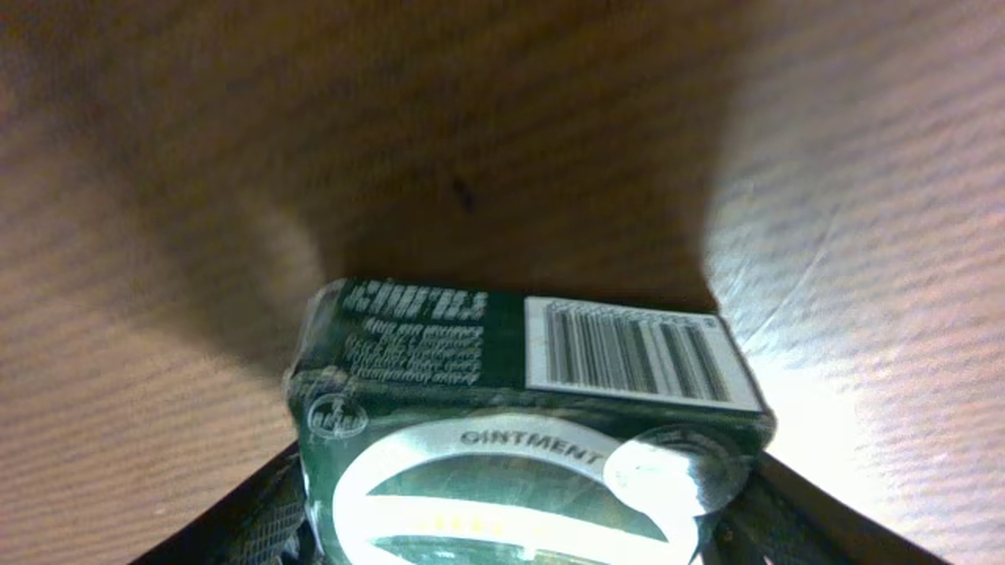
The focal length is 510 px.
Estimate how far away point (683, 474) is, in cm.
6.8
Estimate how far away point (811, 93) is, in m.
0.065
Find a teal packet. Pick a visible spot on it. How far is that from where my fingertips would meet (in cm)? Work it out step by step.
Where the fingertips would meet: pixel (496, 467), depth ≈ 9.5 cm
Teal packet: pixel (536, 429), depth ≈ 6.5 cm
Forward = object depth - fingertip depth = 6.5 - 9.5 = -3.0 cm
Right of the fingertips ≈ 0.5 cm
Down from the fingertips ≈ -1.6 cm
Straight-line distance = sqrt(forward^2 + right^2 + down^2) = sqrt((-3.0)^2 + 0.5^2 + (-1.6)^2) = 3.4 cm
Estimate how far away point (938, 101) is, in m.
0.065
